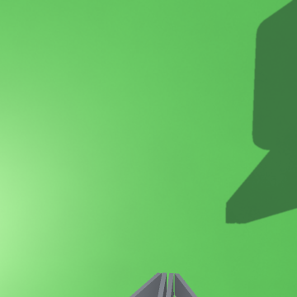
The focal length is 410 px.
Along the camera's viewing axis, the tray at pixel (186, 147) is 15.5 centimeters out.
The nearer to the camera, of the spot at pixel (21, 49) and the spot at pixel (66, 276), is the spot at pixel (21, 49).
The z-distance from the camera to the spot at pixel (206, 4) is 14.0 centimeters.
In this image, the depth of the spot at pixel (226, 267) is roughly 16.6 centimeters.
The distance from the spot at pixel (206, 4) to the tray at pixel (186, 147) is 5.2 centimeters.
